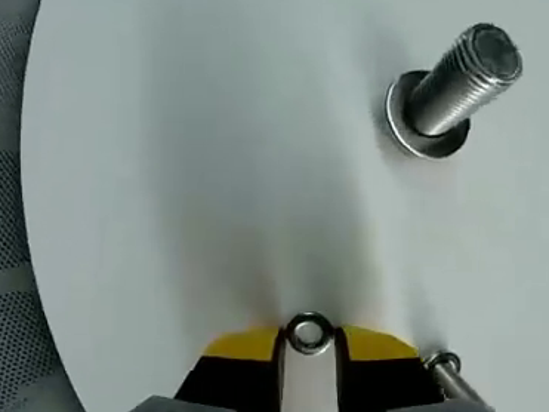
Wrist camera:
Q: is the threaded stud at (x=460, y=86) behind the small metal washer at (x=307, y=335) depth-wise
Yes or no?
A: no
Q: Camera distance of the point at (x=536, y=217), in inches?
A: approximately 4.5 in
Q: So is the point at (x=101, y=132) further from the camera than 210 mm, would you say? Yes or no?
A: no
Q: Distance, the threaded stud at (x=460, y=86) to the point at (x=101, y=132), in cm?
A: approximately 15.5 cm
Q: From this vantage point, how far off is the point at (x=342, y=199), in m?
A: approximately 0.126 m
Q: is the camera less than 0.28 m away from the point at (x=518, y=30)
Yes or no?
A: yes
